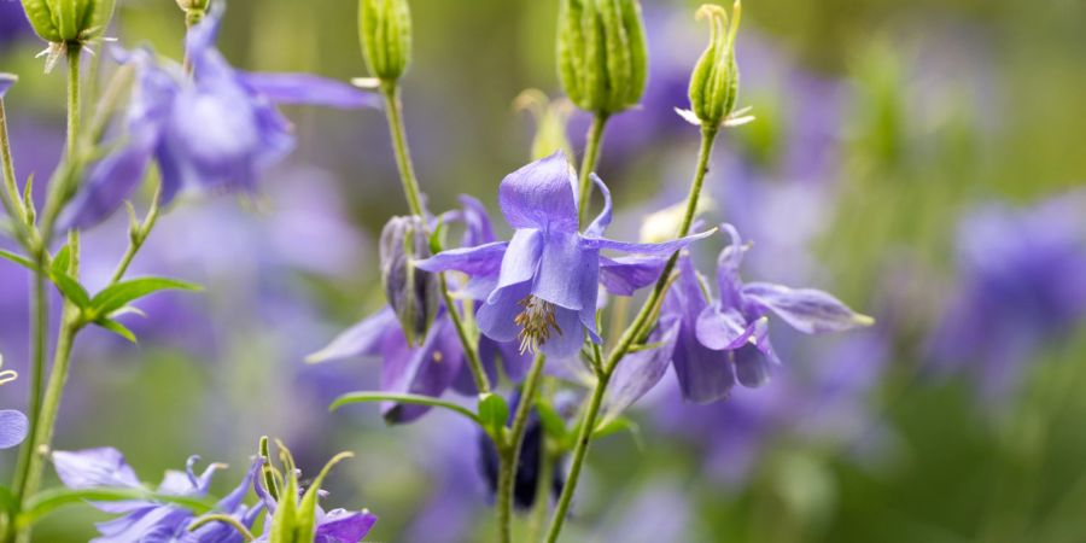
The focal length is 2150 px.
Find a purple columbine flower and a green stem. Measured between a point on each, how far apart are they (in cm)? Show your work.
Purple columbine flower: at (202, 126), depth ≈ 31.3 cm
Green stem: at (420, 211), depth ≈ 34.1 cm
Offset in the image plane ≈ 3.2 cm
Depth offset = 34.1 - 31.3 = 2.8 cm
Distance = sqrt(offset in the image plane^2 + depth offset^2) = sqrt(3.2^2 + 2.8^2) = 4.3 cm
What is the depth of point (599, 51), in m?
0.335
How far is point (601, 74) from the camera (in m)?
0.336
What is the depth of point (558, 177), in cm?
30.5
